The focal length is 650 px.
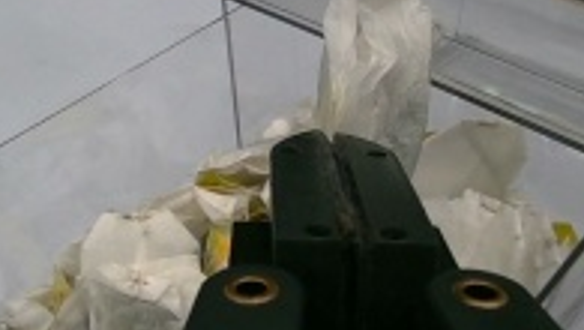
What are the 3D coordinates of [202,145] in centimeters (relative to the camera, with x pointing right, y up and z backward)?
(-3.6, 0.8, -26.2)

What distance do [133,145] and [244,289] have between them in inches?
6.75

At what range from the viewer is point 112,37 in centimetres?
43.0

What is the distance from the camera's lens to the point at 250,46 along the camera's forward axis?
9.49 inches

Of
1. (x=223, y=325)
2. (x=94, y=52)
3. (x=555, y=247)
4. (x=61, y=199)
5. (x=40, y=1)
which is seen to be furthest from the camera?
(x=40, y=1)

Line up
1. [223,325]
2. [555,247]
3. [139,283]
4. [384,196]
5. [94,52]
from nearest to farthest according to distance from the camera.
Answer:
[223,325] < [384,196] < [555,247] < [139,283] < [94,52]

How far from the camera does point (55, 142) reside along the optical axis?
0.204 m

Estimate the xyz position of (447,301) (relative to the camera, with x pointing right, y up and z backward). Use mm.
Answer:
(17, -15, -72)

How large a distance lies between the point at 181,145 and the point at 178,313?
0.256 feet

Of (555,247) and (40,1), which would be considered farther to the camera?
(40,1)

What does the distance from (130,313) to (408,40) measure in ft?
0.363

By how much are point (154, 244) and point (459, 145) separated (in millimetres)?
104

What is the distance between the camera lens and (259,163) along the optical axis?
229 mm

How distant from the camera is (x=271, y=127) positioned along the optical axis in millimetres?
269

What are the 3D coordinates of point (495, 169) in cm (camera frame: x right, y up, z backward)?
(6.4, -0.1, -20.8)

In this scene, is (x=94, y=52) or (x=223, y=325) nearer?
(x=223, y=325)

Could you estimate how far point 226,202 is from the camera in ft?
0.734

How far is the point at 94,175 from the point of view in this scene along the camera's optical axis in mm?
229

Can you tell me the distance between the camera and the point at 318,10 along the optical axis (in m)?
0.219

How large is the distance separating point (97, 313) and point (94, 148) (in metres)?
0.062

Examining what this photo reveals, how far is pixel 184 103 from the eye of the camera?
0.797 ft

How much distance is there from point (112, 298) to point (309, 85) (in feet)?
0.359

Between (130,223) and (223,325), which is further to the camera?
(130,223)
